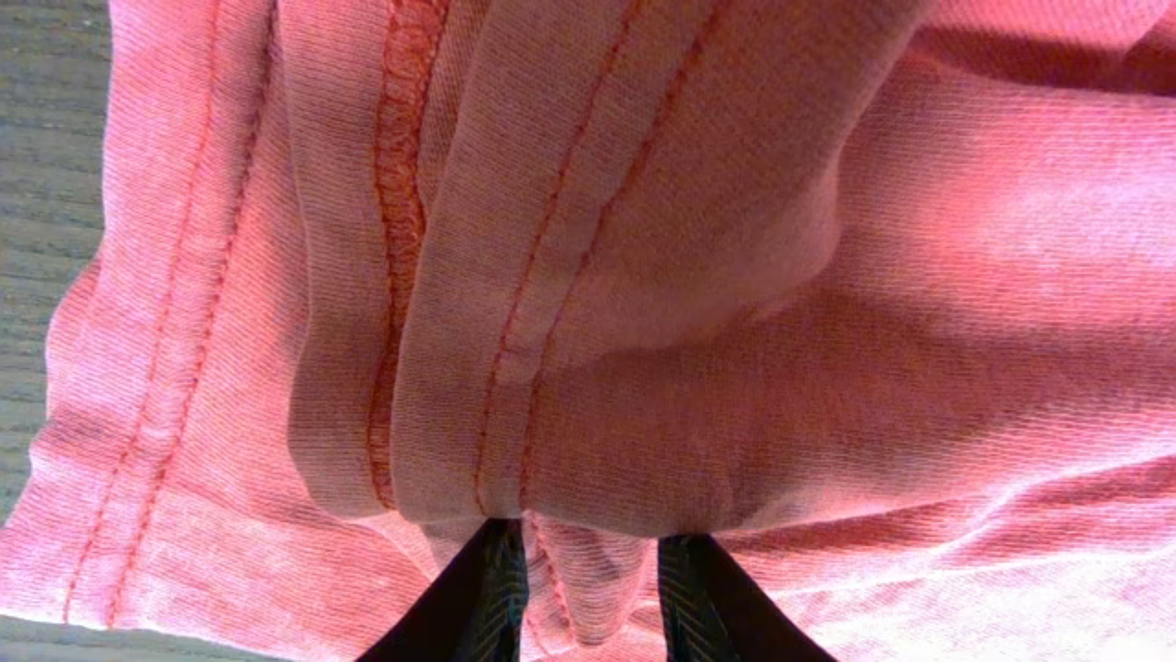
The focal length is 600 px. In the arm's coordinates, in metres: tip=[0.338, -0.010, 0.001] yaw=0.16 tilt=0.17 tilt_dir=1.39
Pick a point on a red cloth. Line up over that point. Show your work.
Red cloth: at (627, 269)
Spot straight below the gripper: (586, 542)
Error right in the image: about 0.004 m
Error up in the image: about 0.045 m
Image right, in the arm's axes = (cos(yaw), sin(yaw)) = (cos(0.16), sin(0.16)) = (0.987, 0.159)
Image up, in the arm's axes = (-sin(yaw), cos(yaw)) = (-0.159, 0.987)
Move = error right * image right + error up * image up = 0.004 * (0.987, 0.159) + 0.045 * (-0.159, 0.987) = (-0.003, 0.045) m
Goal = tip + move = (0.338, -0.010) + (-0.003, 0.045) = (0.335, 0.035) m
Distance to move = sqrt((-0.003)^2 + 0.045^2) = 0.045 m
Lined up before the move (within 0.02 m)? 0.045 >= 0.02, so no
